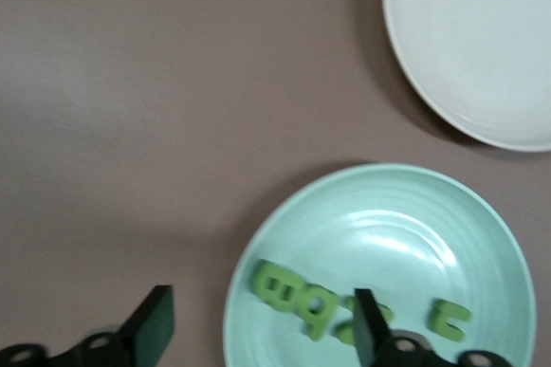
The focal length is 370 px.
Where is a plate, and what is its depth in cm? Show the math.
Location: (407, 225)
Edges: (228, 292), (526, 262)
Apparent size = √((526 − 228)² + (292 − 262)²) = 300 px
Actual size ≈ 19.2 cm
Distance = focal length × actual size / apparent size = 370 × 19.2 / 300 = 23.7 cm
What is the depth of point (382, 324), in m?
0.12
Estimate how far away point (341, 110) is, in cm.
24.9
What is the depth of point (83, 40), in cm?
22.6
